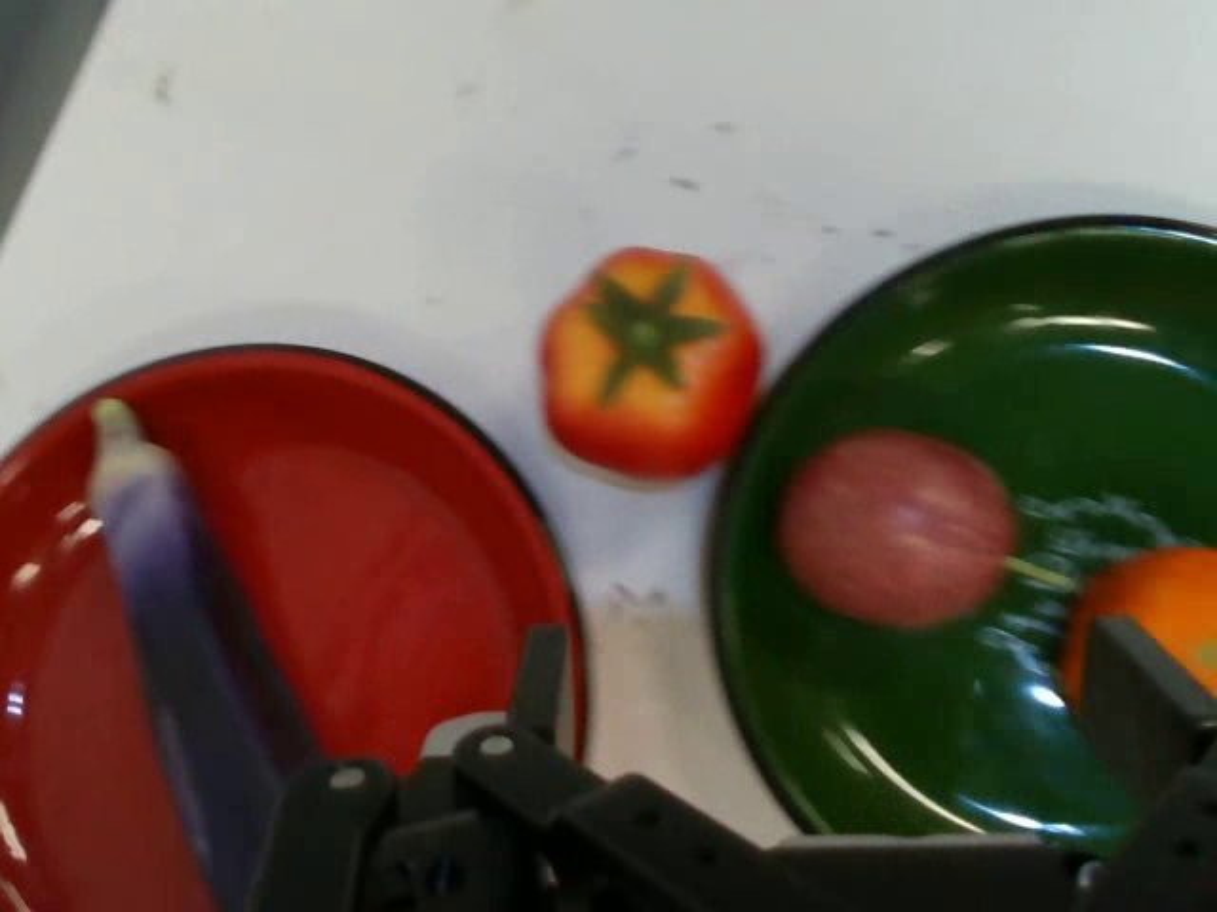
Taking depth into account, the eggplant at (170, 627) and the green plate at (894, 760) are 23.6 cm apart.
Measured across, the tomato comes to 6.8 cm.
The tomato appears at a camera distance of 34.5 cm.
